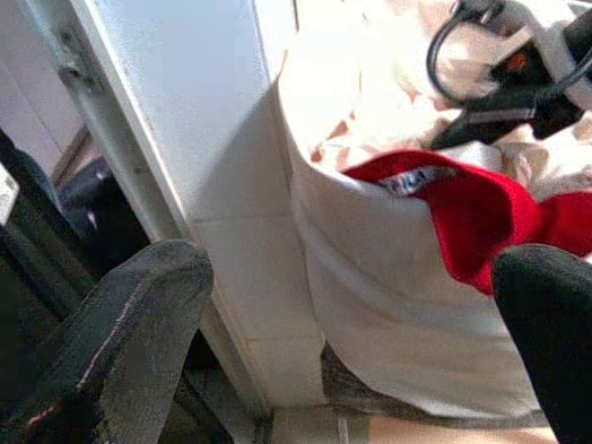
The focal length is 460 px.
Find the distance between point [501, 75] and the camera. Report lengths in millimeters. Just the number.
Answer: 328
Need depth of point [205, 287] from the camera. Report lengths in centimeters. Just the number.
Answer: 9.9
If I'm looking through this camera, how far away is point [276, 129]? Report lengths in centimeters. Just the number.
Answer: 43.7
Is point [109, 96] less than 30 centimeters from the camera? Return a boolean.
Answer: False
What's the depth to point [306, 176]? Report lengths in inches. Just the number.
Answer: 12.6
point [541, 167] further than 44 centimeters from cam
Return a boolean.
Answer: False
